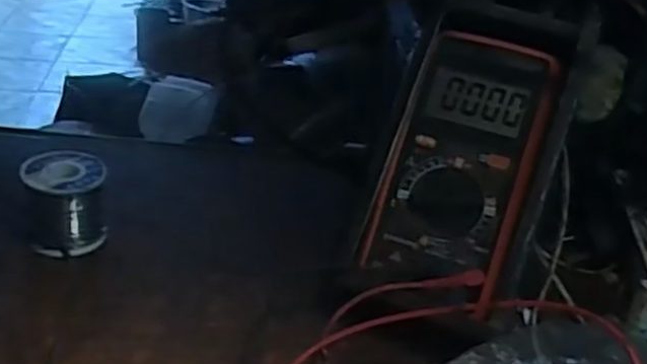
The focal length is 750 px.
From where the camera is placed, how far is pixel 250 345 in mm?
434

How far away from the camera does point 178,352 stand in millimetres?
424

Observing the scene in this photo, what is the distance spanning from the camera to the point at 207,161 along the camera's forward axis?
0.597m

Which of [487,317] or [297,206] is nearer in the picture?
[487,317]

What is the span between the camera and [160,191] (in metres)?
0.557

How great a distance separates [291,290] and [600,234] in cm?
24.7

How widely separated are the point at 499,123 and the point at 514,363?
0.493 feet

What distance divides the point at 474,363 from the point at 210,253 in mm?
193

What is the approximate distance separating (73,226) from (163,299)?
0.085m

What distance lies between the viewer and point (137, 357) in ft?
1.371

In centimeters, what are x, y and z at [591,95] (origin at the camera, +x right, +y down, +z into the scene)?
(19.6, -6.3, 54.3)

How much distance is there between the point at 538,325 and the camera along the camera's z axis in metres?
0.436

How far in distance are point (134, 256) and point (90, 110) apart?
74.87 inches

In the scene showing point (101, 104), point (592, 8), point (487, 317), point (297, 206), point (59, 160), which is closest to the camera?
point (487, 317)

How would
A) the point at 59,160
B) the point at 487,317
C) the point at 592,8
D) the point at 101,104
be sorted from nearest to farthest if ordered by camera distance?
the point at 487,317 < the point at 59,160 < the point at 592,8 < the point at 101,104

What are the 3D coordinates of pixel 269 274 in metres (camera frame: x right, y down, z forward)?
(-0.036, 0.060, 0.490)

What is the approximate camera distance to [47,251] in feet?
1.593

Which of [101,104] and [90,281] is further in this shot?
[101,104]

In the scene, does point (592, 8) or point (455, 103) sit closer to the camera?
point (455, 103)

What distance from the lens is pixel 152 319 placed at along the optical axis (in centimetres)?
44.5

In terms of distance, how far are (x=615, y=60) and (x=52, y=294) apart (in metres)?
0.412

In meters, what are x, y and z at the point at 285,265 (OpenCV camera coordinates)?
(-0.025, 0.055, 0.498)

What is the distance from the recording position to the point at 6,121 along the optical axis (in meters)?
2.569
